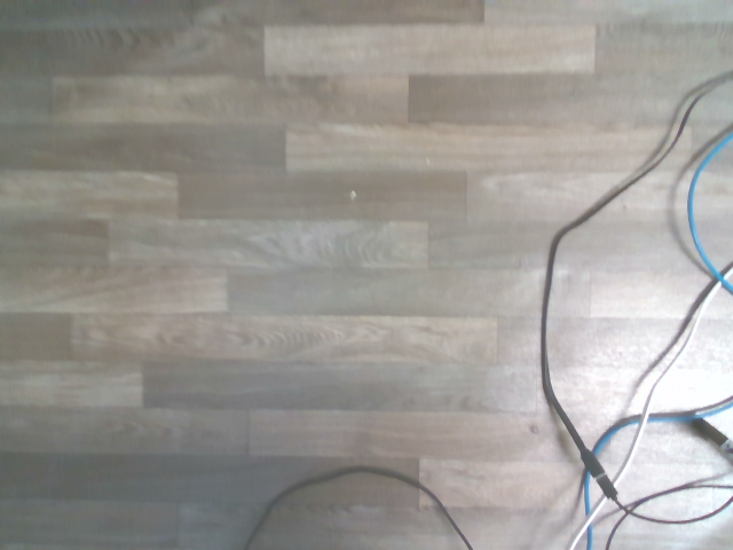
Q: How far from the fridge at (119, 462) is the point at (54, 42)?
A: I don't see a fridge.
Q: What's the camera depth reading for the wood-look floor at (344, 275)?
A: 961 millimeters
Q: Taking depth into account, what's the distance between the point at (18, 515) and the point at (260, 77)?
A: 711 millimeters
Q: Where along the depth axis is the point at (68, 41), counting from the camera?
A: 963 millimeters
